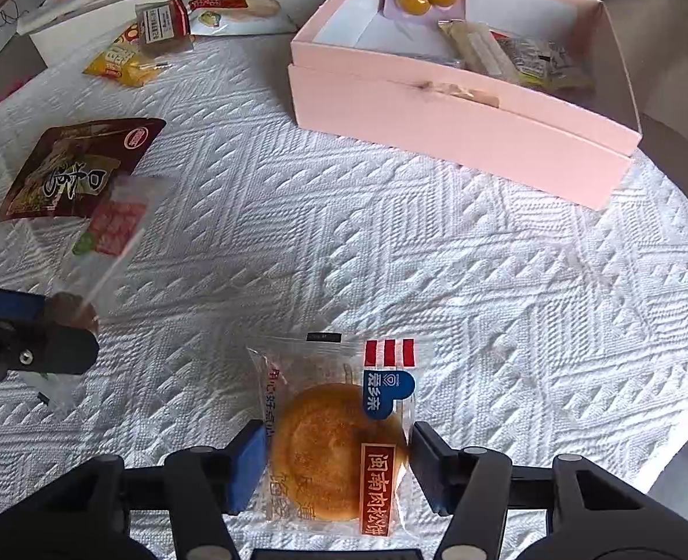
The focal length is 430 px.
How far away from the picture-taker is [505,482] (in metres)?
0.07

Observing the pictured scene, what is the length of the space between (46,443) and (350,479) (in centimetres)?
17.9

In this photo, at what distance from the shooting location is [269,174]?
257 mm

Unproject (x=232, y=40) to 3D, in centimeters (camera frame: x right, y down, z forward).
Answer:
(-9.8, -21.8, 33.8)

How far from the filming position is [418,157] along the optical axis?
0.846 ft

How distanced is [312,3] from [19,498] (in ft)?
1.52

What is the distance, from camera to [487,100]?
0.21 m

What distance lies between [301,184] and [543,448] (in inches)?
7.68

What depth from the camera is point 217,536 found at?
0.187 ft

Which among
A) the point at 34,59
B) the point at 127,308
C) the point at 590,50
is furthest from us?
the point at 34,59

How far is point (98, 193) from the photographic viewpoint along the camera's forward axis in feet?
0.83

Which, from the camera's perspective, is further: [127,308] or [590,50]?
[590,50]

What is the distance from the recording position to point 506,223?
0.23m

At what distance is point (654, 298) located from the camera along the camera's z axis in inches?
8.29

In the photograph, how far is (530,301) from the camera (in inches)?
8.34

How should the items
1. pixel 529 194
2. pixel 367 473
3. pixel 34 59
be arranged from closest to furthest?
1. pixel 367 473
2. pixel 529 194
3. pixel 34 59

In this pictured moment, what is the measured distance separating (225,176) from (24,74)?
75.00 inches

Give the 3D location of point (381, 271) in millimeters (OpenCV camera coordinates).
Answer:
(19, -4, 223)

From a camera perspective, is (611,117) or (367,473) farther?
(611,117)

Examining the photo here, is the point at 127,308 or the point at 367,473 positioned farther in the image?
the point at 127,308

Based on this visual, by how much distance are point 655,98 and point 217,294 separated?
1.630 ft

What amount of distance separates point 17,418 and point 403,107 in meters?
0.29

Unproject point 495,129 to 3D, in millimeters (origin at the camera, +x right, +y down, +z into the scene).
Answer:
(84, -85, 220)
